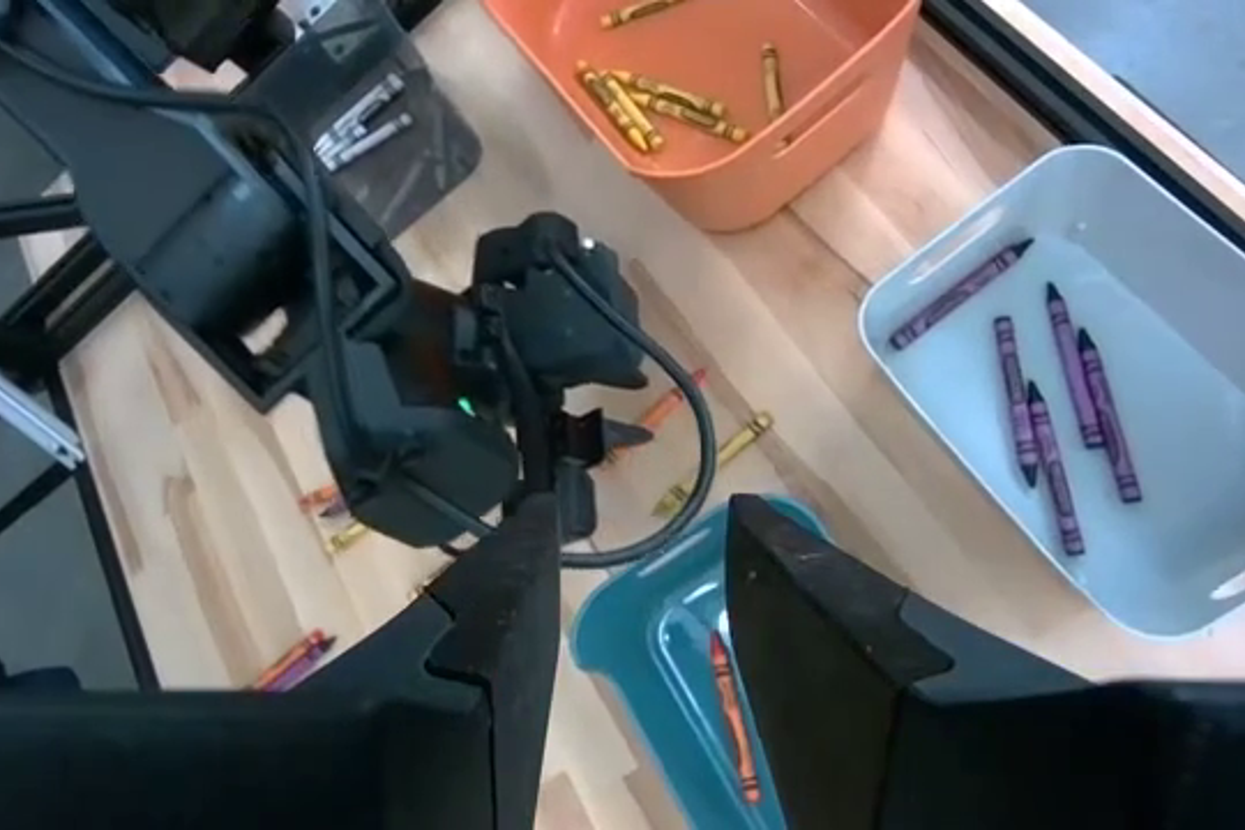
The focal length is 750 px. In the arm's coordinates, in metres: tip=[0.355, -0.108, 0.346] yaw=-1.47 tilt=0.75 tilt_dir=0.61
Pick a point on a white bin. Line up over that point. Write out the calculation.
White bin: pixel (1213, 344)
Going straight down, the gripper lands at: (862, 599)
Gap right in the image: about 0.175 m
Gap up in the image: about 0.117 m
Image right, in the arm's axes = (cos(yaw), sin(yaw)) = (cos(-1.47), sin(-1.47)) = (0.101, -0.995)
Image up, in the arm's axes = (-sin(yaw), cos(yaw)) = (0.995, 0.101)
Move = gap right * image right + gap up * image up = 0.175 * (0.101, -0.995) + 0.117 * (0.995, 0.101) = (0.134, -0.162) m
New position = tip + move = (0.355, -0.108) + (0.134, -0.162) = (0.489, -0.270) m
Length of the move = sqrt(0.134^2 + (-0.162)^2) = 0.210 m
Lined up before moving (within 0.02 m)? 0.210 >= 0.02, so no
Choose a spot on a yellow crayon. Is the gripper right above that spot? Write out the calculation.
Yellow crayon: pixel (757, 427)
Going straight down, the gripper lands at: (862, 599)
Gap right in the image: about -0.049 m
Gap up in the image: about 0.100 m
Image right, in the arm's axes = (cos(yaw), sin(yaw)) = (cos(-1.47), sin(-1.47)) = (0.101, -0.995)
Image up, in the arm's axes = (-sin(yaw), cos(yaw)) = (0.995, 0.101)
Move = gap right * image right + gap up * image up = -0.049 * (0.101, -0.995) + 0.100 * (0.995, 0.101) = (0.095, 0.059) m
New position = tip + move = (0.355, -0.108) + (0.095, 0.059) = (0.450, -0.049) m
Length of the move = sqrt(0.095^2 + 0.059^2) = 0.112 m
Lined up (within 0.02 m)? 0.112 >= 0.02, so no
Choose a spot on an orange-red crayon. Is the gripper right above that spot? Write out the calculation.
Orange-red crayon: pixel (736, 734)
Going straight down, the gripper lands at: (862, 599)
Gap right in the image: about -0.073 m
Gap up in the image: about -0.071 m
Image right, in the arm's axes = (cos(yaw), sin(yaw)) = (cos(-1.47), sin(-1.47)) = (0.101, -0.995)
Image up, in the arm's axes = (-sin(yaw), cos(yaw)) = (0.995, 0.101)
Move = gap right * image right + gap up * image up = -0.073 * (0.101, -0.995) + (-0.071) * (0.995, 0.101) = (-0.078, 0.065) m
New position = tip + move = (0.355, -0.108) + (-0.078, 0.065) = (0.277, -0.043) m
Length of the move = sqrt((-0.078)^2 + 0.065^2) = 0.102 m
Lined up (within 0.02 m)? 0.102 >= 0.02, so no
